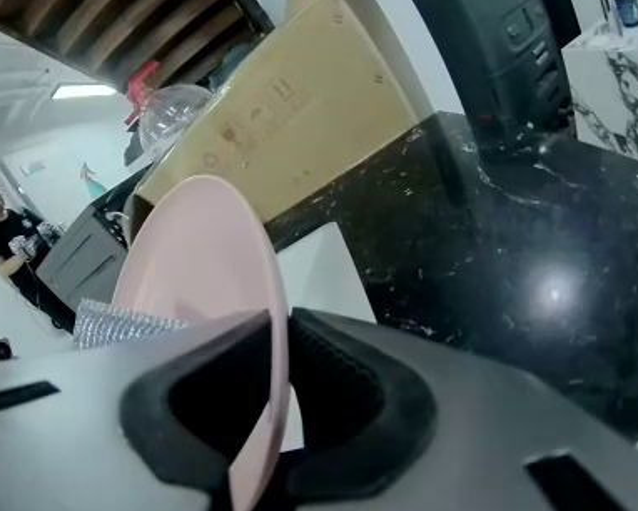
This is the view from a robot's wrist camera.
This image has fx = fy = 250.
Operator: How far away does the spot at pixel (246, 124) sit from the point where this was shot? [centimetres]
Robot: 37.2 cm.
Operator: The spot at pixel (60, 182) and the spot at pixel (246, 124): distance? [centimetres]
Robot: 295.4 cm.
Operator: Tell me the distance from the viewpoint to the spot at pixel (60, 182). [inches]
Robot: 70.4 in.
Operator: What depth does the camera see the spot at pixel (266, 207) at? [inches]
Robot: 19.7 in.
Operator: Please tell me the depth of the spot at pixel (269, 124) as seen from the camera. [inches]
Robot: 14.9 in.
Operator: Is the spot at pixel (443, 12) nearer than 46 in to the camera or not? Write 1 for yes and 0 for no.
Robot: 1
